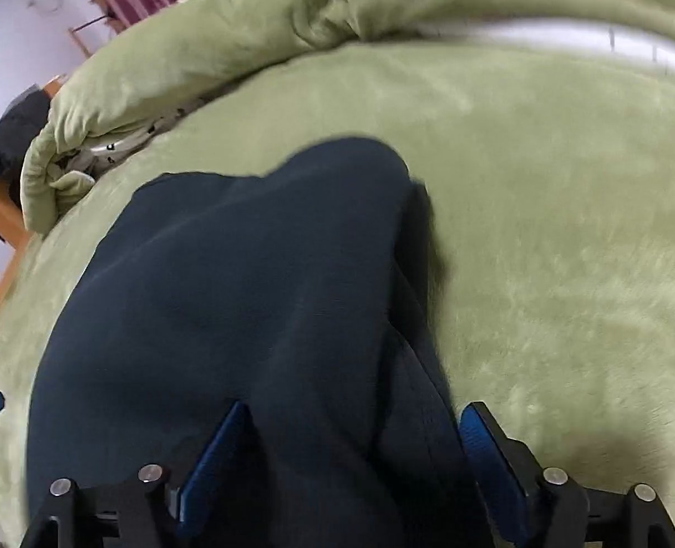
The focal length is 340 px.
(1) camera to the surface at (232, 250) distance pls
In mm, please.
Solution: 156
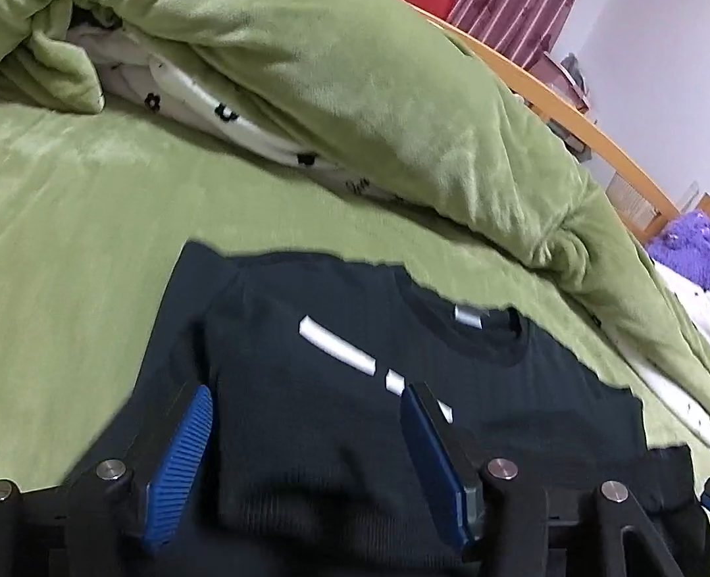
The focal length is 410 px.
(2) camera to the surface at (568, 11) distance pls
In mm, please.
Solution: 1743
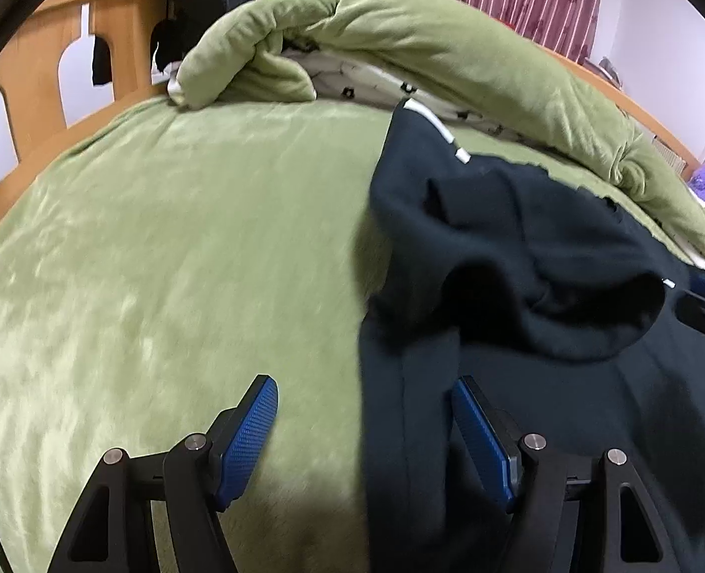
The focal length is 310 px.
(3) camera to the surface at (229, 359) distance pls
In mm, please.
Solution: 141
